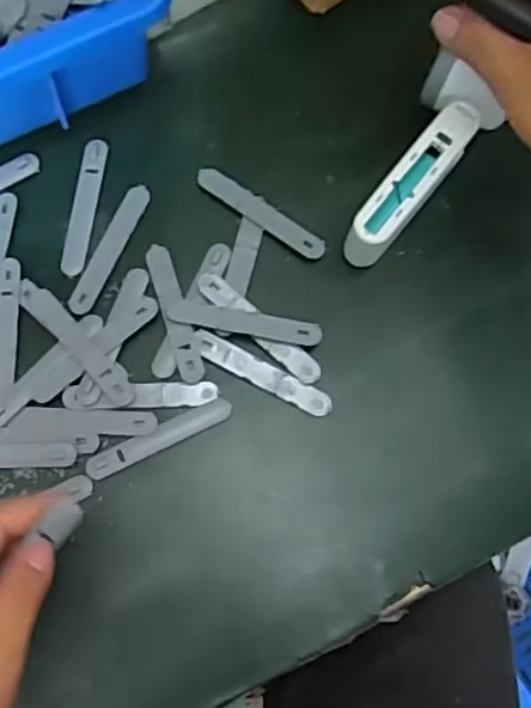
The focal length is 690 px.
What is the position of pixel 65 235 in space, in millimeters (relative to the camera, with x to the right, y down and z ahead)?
(-132, -76, 455)

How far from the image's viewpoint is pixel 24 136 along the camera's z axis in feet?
1.548

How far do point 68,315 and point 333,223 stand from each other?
17.9 cm

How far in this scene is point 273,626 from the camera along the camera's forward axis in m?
0.384

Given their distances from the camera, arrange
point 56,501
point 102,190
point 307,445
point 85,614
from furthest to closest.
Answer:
point 102,190, point 307,445, point 85,614, point 56,501

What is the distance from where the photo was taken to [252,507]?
40.6 centimetres

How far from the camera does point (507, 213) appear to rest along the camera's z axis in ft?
1.654

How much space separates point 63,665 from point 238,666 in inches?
4.07

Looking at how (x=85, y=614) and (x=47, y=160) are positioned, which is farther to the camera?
(x=47, y=160)

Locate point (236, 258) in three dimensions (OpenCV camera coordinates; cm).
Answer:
(-2.0, -5.8, 45.4)

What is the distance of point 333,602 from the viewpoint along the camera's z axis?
0.392 m

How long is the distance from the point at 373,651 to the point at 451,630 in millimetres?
60

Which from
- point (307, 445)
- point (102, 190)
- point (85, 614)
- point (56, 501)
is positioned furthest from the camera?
point (102, 190)

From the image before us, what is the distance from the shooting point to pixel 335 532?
16.11 inches

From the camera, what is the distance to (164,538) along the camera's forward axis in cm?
39.9

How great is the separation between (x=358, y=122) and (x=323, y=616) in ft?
1.051

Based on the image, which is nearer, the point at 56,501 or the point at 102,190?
the point at 56,501

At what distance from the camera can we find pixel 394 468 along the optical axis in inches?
16.63

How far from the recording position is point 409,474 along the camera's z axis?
42.1 cm

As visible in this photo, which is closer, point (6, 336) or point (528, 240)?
point (6, 336)

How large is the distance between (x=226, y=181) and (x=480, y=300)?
0.583 feet

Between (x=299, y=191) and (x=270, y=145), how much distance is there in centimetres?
3.8

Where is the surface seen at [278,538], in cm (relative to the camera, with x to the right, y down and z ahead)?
(0.8, 11.1, 40.2)
